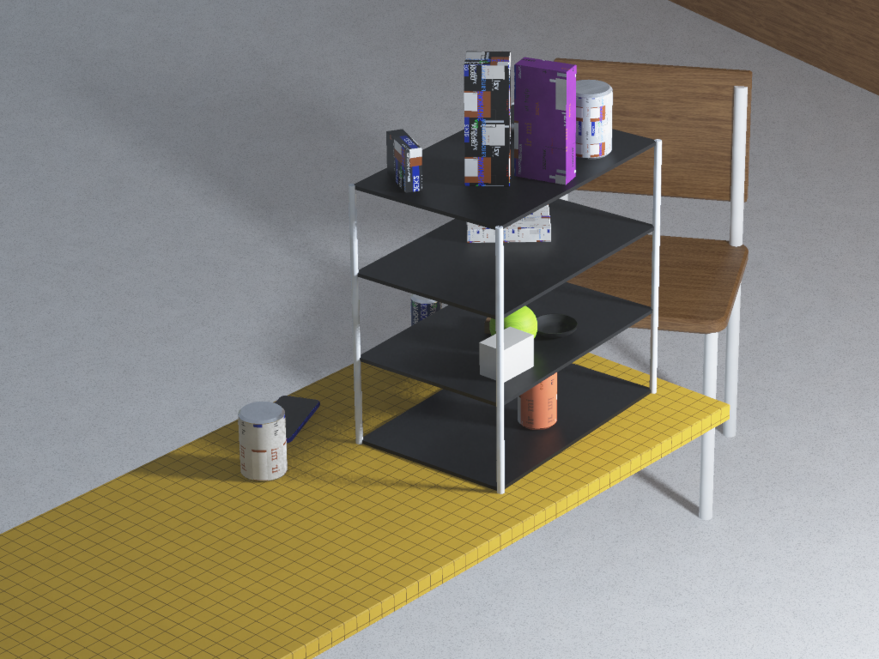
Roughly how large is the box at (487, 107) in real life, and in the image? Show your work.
True size ≈ 20.8 cm
Edges: (487, 51), (487, 185)
Size in the image = 185 - 51 = 134 px
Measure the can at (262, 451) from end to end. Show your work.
True size ≈ 12.6 cm
Edges: (261, 401), (264, 481)
Size in the image = sqrt((264 - 261)^2 + (481 - 401)^2) = 80 px
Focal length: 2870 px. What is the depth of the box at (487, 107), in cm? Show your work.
Depth = focal length * true size / size in the image = 2870 * 20.8 / 134 = 445.5 cm
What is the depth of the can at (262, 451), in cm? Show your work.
Depth = focal length * true size / size in the image = 2870 * 12.6 / 80 = 452.0 cm
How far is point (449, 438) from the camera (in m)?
4.662
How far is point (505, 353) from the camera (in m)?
4.489
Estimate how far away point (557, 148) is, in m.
4.437
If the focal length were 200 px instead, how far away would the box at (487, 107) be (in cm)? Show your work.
Depth = focal length * true size / size in the image = 200 * 20.8 / 134 = 31.0 cm
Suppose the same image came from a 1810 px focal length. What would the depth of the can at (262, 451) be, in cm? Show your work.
Depth = focal length * true size / size in the image = 1810 * 12.6 / 80 = 285.1 cm
